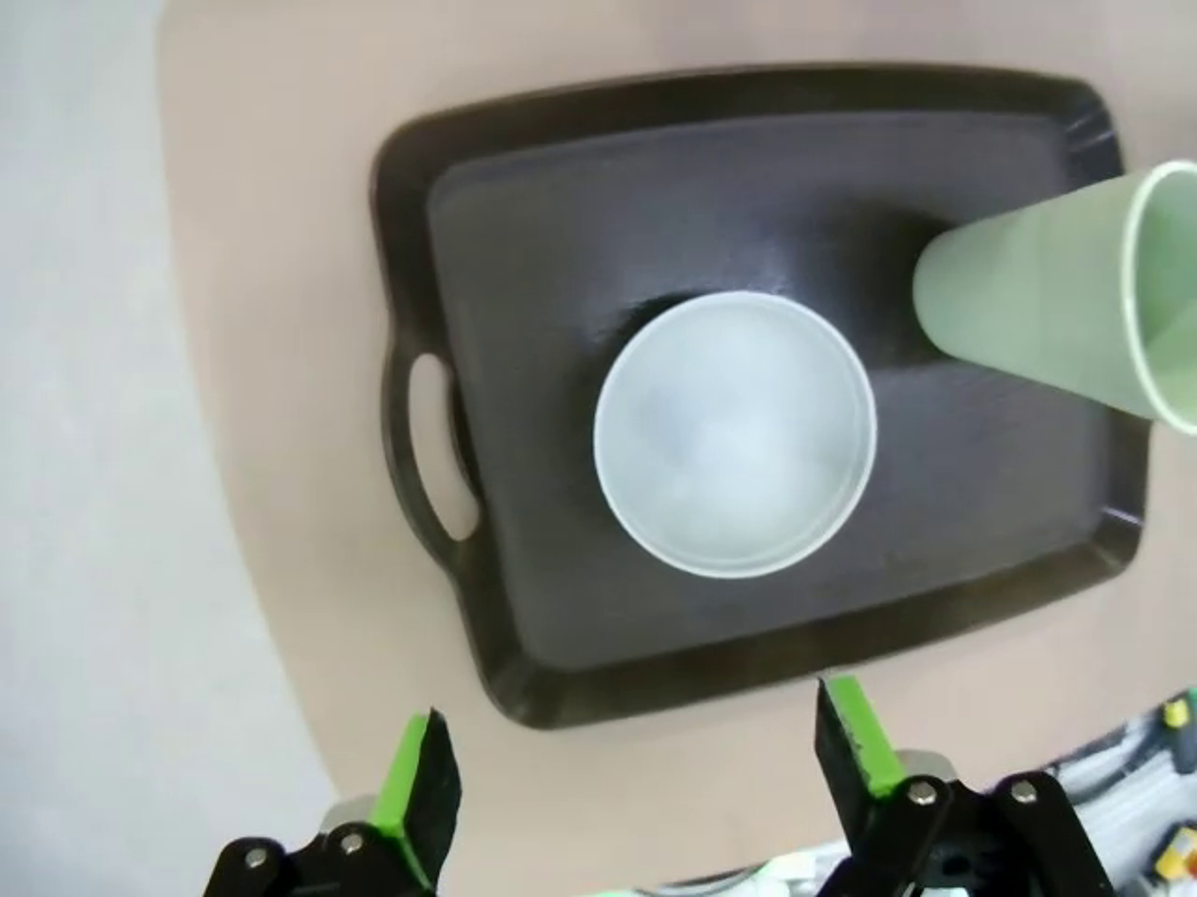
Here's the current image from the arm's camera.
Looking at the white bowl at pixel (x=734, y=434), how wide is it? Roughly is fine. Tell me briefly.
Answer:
I'd put it at 128 millimetres.
